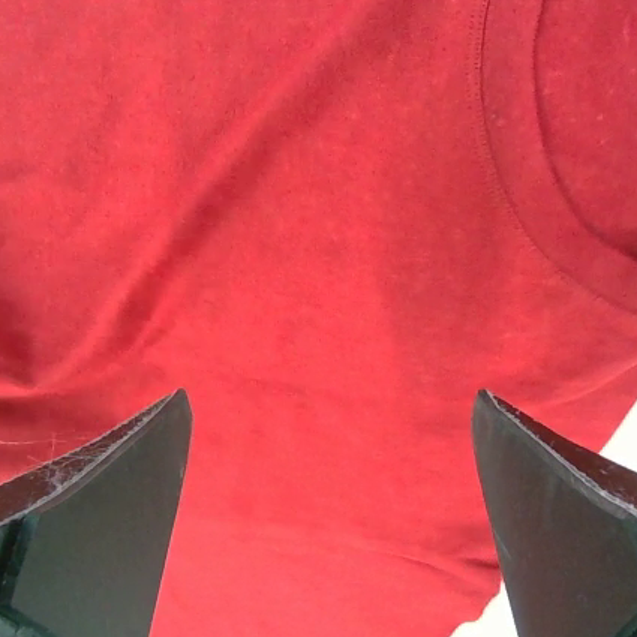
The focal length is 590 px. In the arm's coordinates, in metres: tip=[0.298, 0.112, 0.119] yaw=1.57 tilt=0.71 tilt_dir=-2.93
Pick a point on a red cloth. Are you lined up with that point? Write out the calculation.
Red cloth: pixel (330, 200)
Spot straight below the gripper: (374, 333)
Error right in the picture: about -0.018 m
Error up in the picture: about 0.057 m
Picture right, in the arm's axes = (cos(yaw), sin(yaw)) = (cos(1.57), sin(1.57)) = (0.001, 1.000)
Picture up, in the arm's axes = (-sin(yaw), cos(yaw)) = (-1.000, 0.001)
Move = error right * picture right + error up * picture up = -0.018 * (0.001, 1.000) + 0.057 * (-1.000, 0.001) = (-0.057, -0.018) m
Goal = tip + move = (0.298, 0.112) + (-0.057, -0.018) = (0.241, 0.094) m
Distance to move = sqrt((-0.057)^2 + (-0.018)^2) = 0.060 m
Lined up (within 0.02 m)? 0.060 >= 0.02, so no
